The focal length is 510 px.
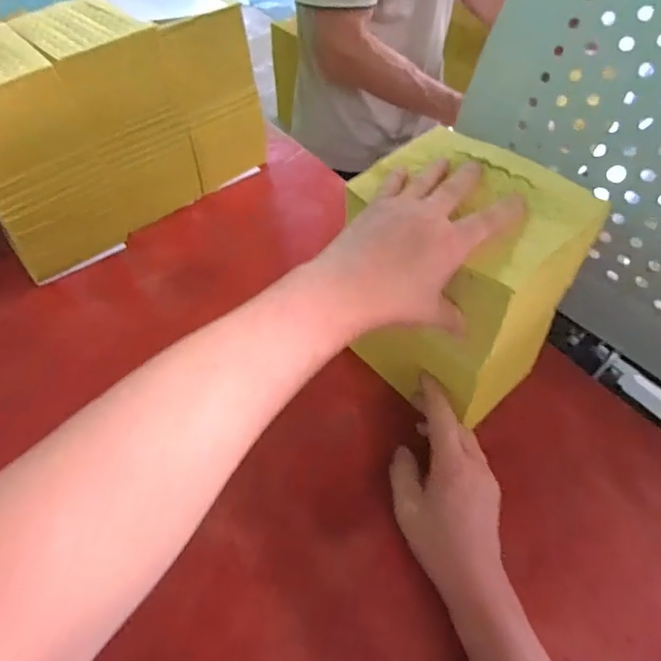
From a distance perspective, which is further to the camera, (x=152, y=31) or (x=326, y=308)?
(x=152, y=31)

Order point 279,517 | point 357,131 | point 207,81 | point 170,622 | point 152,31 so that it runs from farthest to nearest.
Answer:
point 357,131 → point 207,81 → point 152,31 → point 279,517 → point 170,622

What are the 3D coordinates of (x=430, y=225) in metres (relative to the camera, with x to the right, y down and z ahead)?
(0.067, -0.074, 0.339)

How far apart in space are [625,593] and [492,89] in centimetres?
46.1

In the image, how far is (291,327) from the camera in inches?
10.72

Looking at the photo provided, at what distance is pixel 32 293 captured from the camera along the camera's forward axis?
573 mm

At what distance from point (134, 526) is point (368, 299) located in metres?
0.170

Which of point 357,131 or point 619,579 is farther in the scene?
point 357,131

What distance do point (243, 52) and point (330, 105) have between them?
1.132 feet

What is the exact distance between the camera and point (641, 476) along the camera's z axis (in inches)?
18.97

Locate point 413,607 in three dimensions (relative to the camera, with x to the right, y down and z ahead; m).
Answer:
(0.060, 0.201, 0.415)

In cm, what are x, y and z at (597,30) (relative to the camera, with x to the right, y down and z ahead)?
(23.2, -26.4, 41.5)

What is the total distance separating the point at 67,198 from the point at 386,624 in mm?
513

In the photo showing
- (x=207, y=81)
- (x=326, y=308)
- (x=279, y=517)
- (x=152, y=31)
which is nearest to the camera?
(x=326, y=308)

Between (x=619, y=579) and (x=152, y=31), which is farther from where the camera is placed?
(x=152, y=31)

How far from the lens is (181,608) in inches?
16.15

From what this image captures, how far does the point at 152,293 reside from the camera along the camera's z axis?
570mm

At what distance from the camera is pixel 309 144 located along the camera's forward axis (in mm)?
974

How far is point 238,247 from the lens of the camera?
61.9 centimetres

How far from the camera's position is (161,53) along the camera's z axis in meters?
0.520

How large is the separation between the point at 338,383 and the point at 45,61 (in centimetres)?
42.6

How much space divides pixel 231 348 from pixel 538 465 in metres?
0.353

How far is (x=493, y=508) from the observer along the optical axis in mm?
422
